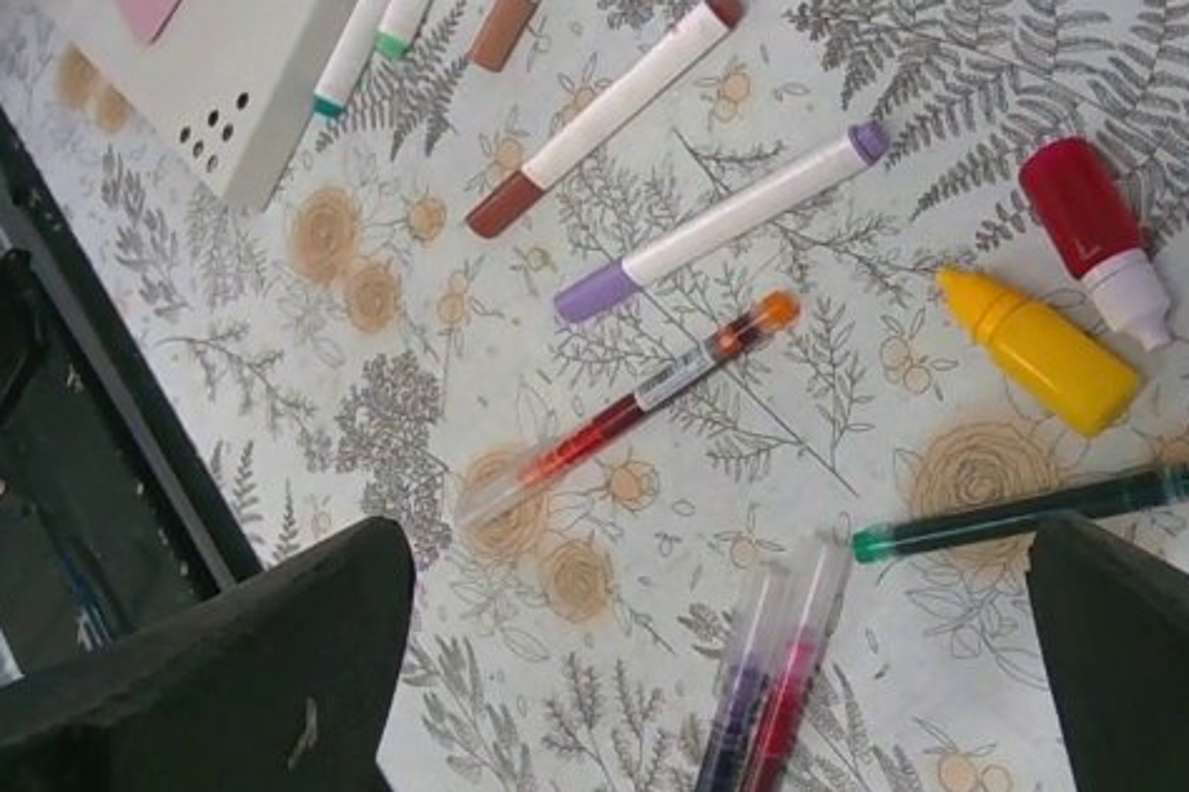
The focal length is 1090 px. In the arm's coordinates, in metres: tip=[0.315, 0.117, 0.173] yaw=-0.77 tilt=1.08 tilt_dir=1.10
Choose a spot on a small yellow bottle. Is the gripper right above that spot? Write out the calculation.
Small yellow bottle: pixel (1049, 357)
Spot straight below the gripper: (1026, 543)
Error right in the image ~ 0.012 m
Error up in the image ~ 0.048 m
Image right, in the arm's axes = (cos(yaw), sin(yaw)) = (cos(-0.77), sin(-0.77)) = (0.718, -0.696)
Image up, in the arm's axes = (-sin(yaw), cos(yaw)) = (0.696, 0.718)
Move = error right * image right + error up * image up = 0.012 * (0.718, -0.696) + 0.048 * (0.696, 0.718) = (0.042, 0.026) m
Goal = tip + move = (0.315, 0.117) + (0.042, 0.026) = (0.357, 0.143) m
Distance to move = sqrt(0.042**2 + 0.026**2) = 0.049 m
Lined up (within 0.02 m)? 0.049 >= 0.02, so no
